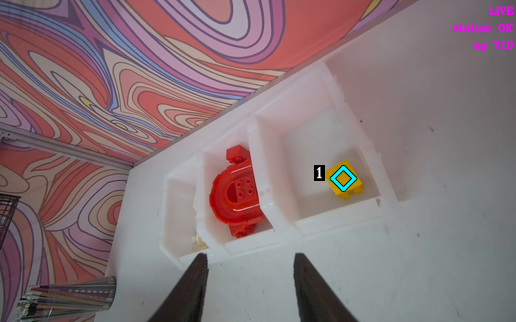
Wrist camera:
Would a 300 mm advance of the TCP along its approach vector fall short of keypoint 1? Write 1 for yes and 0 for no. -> 0
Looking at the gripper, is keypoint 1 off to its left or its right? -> right
